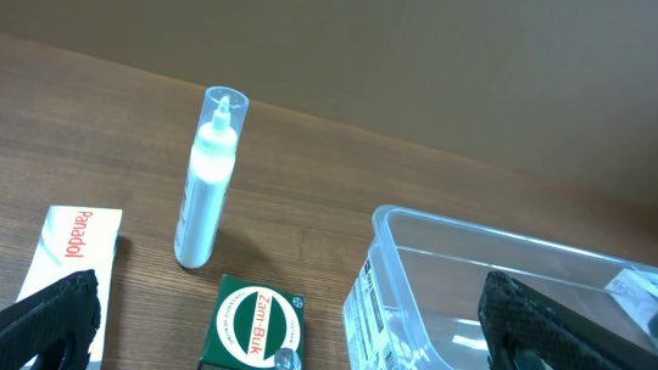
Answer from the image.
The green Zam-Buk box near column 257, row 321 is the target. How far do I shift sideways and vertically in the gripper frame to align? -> 0.9 inches to the left, 5.4 inches down
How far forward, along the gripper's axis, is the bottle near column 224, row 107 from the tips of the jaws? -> around 6.8 inches
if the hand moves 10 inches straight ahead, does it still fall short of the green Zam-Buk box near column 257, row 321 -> no
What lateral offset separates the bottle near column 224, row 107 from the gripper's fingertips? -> 1.7 inches to the left
